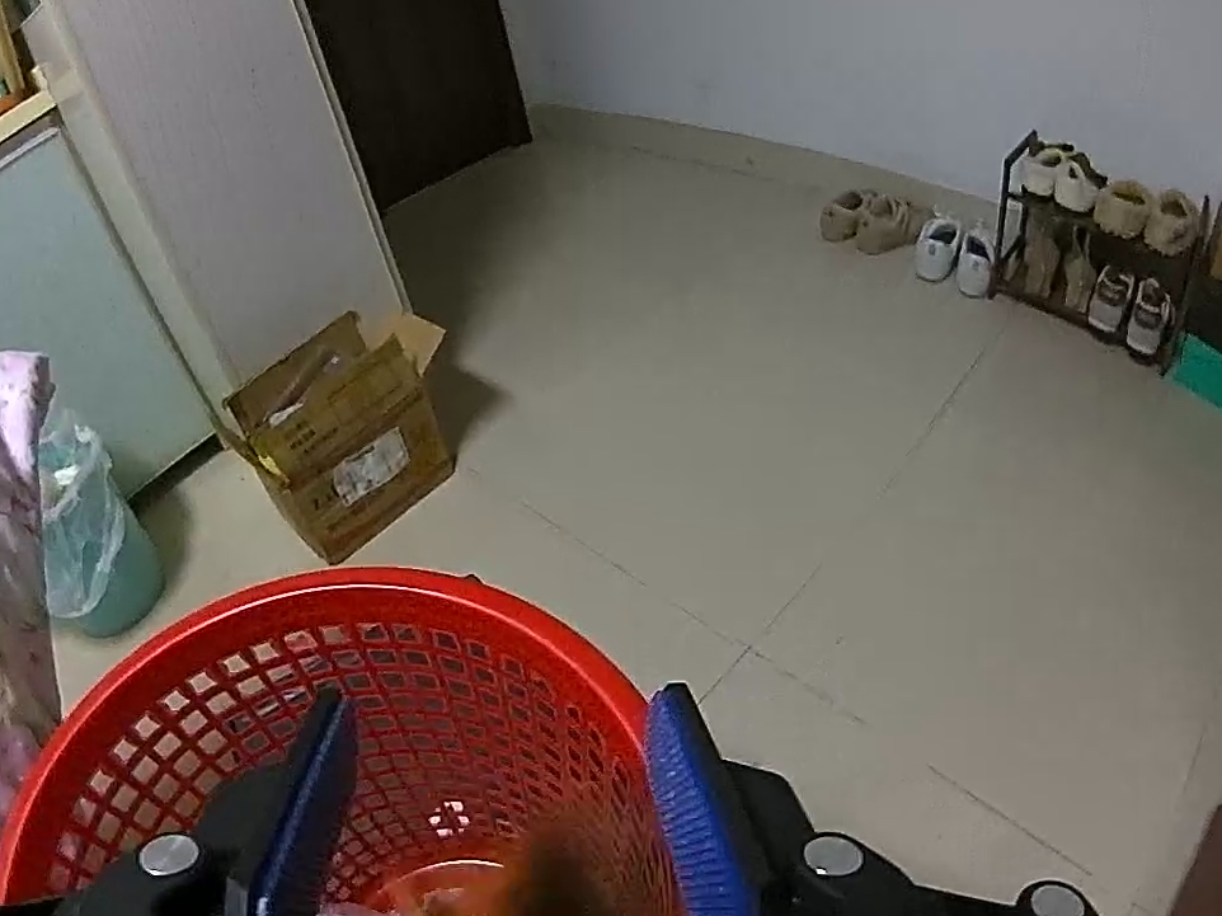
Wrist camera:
Prompt: Can you tell how far the red basket is from the camera? No need to be exact. Answer in a sentence.
Response: I'd estimate 24 centimeters.

Prompt: 21 centimeters wide hole, the cardboard box near [343, 437] pass or not
(Y/N)
Response: N

Prompt: If I'm looking through this camera, how far away is the cardboard box near [343, 437]? No need to be exact. Tell me briefly.
Response: Looks like 109 centimeters.

